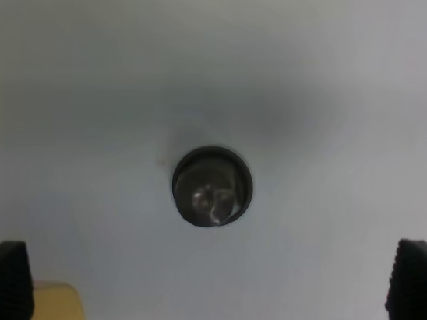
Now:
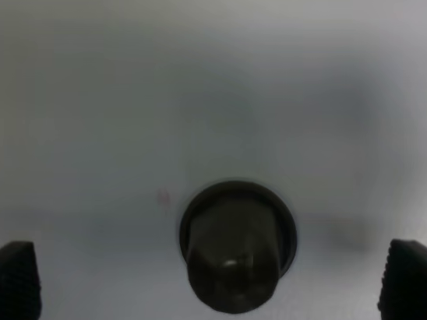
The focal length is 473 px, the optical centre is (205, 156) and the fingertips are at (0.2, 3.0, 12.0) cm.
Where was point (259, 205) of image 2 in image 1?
[224, 161]
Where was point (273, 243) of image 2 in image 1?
[233, 181]
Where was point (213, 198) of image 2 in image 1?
[194, 158]
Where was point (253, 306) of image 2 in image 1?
[219, 221]
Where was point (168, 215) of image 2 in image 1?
[163, 170]
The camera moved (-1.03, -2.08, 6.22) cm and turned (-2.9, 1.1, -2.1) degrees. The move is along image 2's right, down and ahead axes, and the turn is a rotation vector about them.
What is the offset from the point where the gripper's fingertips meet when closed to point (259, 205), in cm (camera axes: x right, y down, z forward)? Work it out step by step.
Match in image 1: (224, 161)
Lens distortion: small
Without the rotation = (224, 161) rotated by (2.9, -1.1, 2.1) degrees = (215, 138)
Disparity in y = 138 - 205 = -67 px
Pixels from centre = 138 - 156 = -18 px
Depth = (focal length · move down - pixels from centre · move ahead) / disparity = (473 · (-2.08) - (-18) · 6.22) / (-67) = (-983.84 - (-111.96)) / (-67) = -871.88 / (-67) = 13.0 cm
Right of the camera = (x - centre x) · depth / focal length = (259 - 205) · 13.0 / 473 = 1.5 cm
Down from the camera = (y - centre y) · depth / focal length = (205 - 156) · 13.0 / 473 = 1.3 cm
Offset = (right, down, depth) - fingertips = (1.5, 1.3, 13.0) - (0.2, 3.0, 12.0) = (1.3, -1.7, 1.0) cm
Is that point where the fingertips would close? maybe
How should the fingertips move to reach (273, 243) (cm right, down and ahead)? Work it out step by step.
Match in image 1: (233, 181)
Lens distortion: small
Without the rotation = (233, 181) rotated by (2.9, -1.1, 2.1) degrees = (223, 158)
Disparity in y = 158 - 243 = -85 px
Pixels from centre = 158 - 156 = 2 px
Depth = (focal length · move down - pixels from centre · move ahead) / disparity = (473 · (-2.08) - 2 · 6.22) / (-85) = (-983.84 - 12.44) / (-85) = -996.28 / (-85) = 11.7 cm
Right of the camera = (x - centre x) · depth / focal length = (273 - 205) · 11.7 / 473 = 1.7 cm
Down from the camera = (y - centre y) · depth / focal length = (243 - 156) · 11.7 / 473 = 2.2 cm
Offset = (right, down, depth) - fingertips = (1.7, 2.2, 11.7) - (0.2, 3.0, 12.0) = (1.5, -0.8, -0.3) cm
Is that point where the fingertips would close? yes
